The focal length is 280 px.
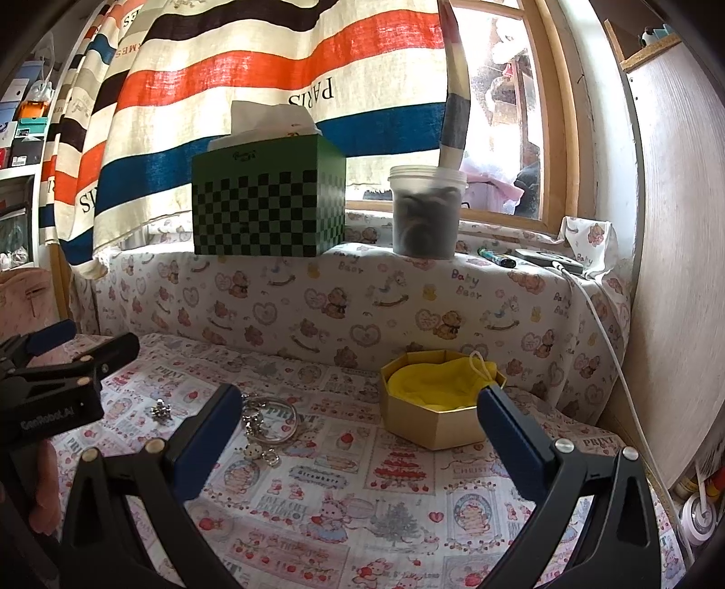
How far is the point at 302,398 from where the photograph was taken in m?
0.281

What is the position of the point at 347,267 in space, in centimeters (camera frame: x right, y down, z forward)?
(-1.5, -4.3, 30.6)

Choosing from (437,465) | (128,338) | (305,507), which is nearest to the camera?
(128,338)

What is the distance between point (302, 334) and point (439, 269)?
0.185m

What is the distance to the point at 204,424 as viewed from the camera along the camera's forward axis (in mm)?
72

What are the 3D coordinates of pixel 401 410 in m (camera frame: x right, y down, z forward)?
(0.034, 0.088, 0.221)

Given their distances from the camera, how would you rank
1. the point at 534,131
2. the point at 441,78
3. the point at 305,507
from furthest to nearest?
the point at 534,131
the point at 441,78
the point at 305,507

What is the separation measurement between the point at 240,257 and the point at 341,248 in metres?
0.129

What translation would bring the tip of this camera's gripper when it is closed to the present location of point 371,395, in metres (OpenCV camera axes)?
(0.010, 0.062, 0.166)

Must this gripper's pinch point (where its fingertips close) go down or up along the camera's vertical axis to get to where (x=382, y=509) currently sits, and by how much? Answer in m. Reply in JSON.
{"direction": "down", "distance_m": 0.105}

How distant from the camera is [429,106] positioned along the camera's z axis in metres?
0.258

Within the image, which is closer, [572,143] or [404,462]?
[404,462]

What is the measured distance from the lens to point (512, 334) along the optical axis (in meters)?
0.287

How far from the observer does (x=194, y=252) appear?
33.9 centimetres

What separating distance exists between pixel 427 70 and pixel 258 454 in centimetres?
42.9

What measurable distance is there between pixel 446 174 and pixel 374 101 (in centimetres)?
13.8

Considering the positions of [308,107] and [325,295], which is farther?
[308,107]

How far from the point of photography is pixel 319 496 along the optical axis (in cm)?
16.4

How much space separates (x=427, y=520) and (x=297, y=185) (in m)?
0.314

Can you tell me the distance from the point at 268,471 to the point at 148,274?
38.0 centimetres

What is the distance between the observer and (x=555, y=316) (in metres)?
0.275

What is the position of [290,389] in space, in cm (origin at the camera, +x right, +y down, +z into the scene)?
(-7.8, 9.3, 29.4)

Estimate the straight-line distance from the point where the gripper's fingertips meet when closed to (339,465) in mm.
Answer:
114

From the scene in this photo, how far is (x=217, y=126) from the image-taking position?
0.294 meters

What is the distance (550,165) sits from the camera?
0.349m

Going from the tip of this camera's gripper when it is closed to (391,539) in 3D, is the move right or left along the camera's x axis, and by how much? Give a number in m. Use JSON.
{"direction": "right", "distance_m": 0.019}
